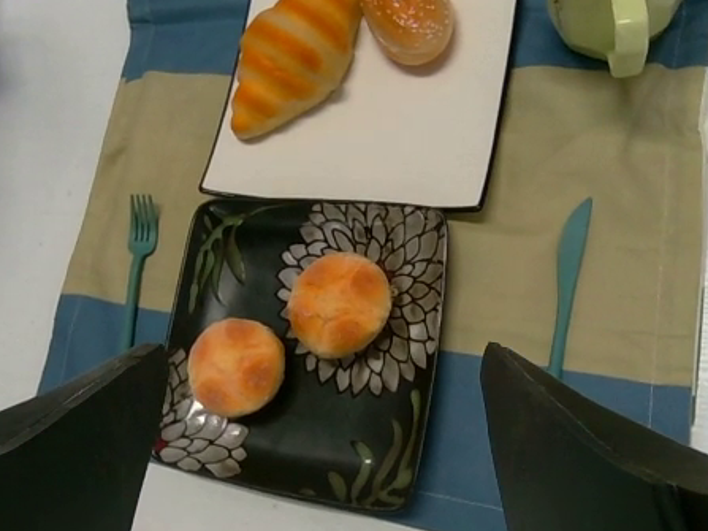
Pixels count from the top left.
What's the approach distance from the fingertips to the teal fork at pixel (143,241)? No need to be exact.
26cm
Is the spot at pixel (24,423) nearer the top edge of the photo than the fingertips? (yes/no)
No
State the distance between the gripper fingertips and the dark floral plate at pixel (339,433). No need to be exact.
26cm
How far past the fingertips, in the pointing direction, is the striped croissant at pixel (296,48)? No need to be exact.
32cm
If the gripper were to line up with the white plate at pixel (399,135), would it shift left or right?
Right
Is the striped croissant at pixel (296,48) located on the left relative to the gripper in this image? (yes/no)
Yes
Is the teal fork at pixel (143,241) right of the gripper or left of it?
Left
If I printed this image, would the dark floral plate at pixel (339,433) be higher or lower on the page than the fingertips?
Lower
